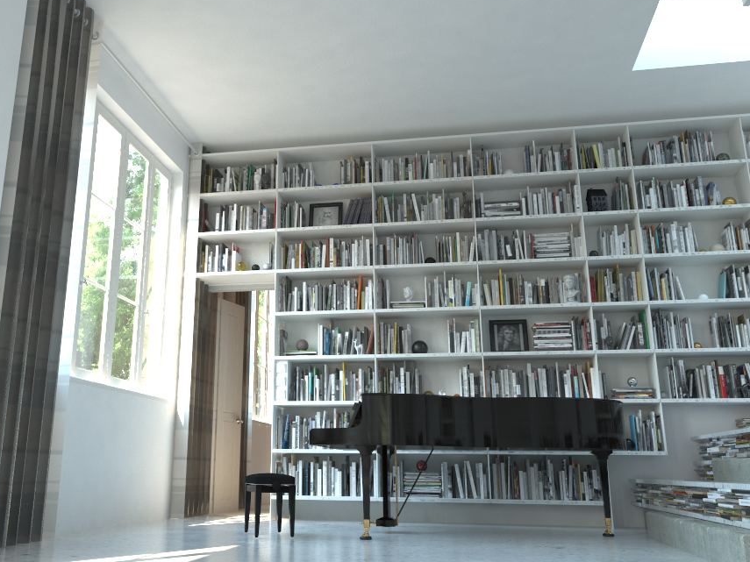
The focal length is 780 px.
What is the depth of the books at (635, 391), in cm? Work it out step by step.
Endpoints: (611, 390), (653, 390)
Actual size: about 31.8 cm
Size in the image = 653 - 611 = 42 px
Depth = focal length * actual size / size in the image = 780 * 31.8 / 42 = 590.6 cm
